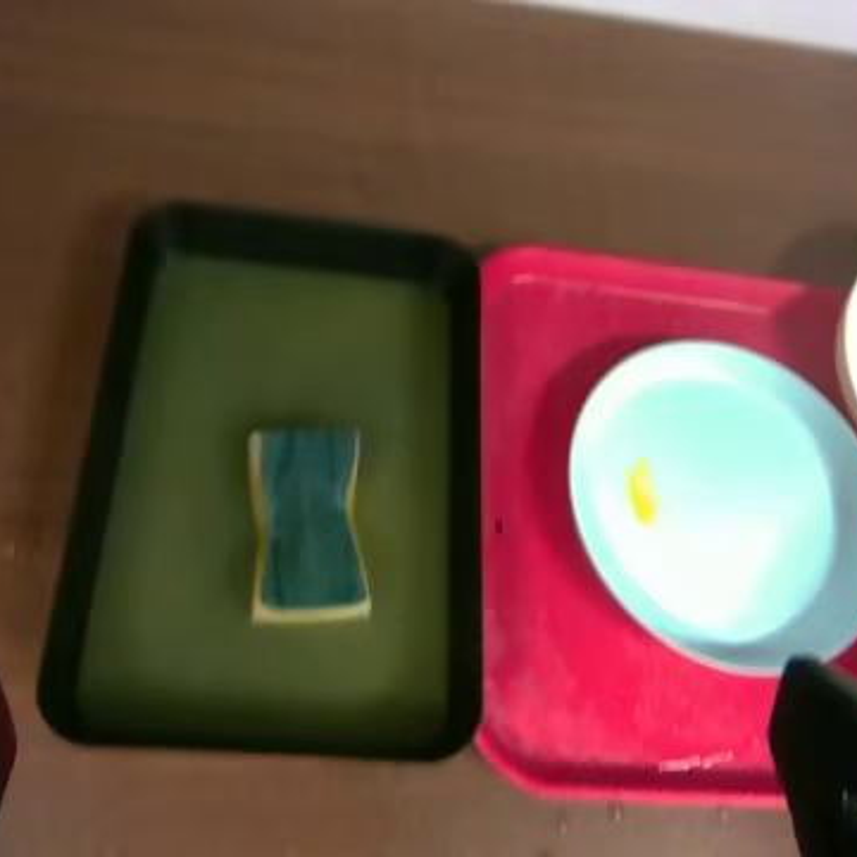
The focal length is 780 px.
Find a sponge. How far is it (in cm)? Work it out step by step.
Position in the image: (303, 460)
Edges: (308, 427), (312, 619)
Size in pixels = sqrt((312 - 308)**2 + (619 - 427)**2) = 192 px
Actual size ~ 9.4 cm
Distance = focal length * actual size / size in pixels = 780 * 9.4 / 192 = 38.2 cm
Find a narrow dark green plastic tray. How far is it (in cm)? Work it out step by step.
Position in the image: (334, 251)
Edges: (257, 751), (281, 216)
Size in pixels = sqrt((281 - 257)**2 + (751 - 216)**2) = 536 px
Actual size ~ 27.3 cm
Distance = focal length * actual size / size in pixels = 780 * 27.3 / 536 = 39.7 cm
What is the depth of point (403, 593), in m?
0.389
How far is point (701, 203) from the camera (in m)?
0.530
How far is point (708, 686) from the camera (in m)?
0.400
